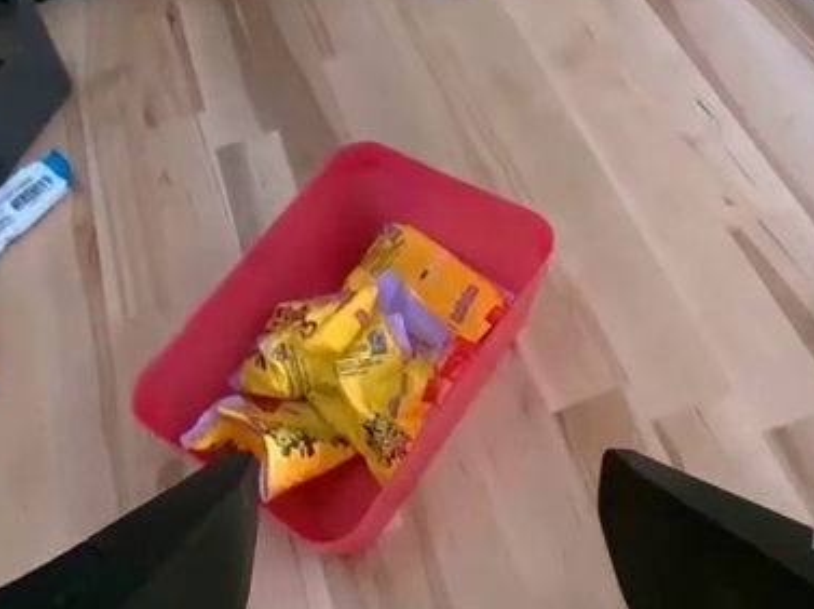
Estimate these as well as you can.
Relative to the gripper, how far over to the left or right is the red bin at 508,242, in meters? The off-center distance of the red bin at 508,242 from the gripper centerline is 0.058 m right.
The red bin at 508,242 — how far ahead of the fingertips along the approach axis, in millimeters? Only counting the approach direction, the red bin at 508,242 is forward of the fingertip plane by 256 mm.
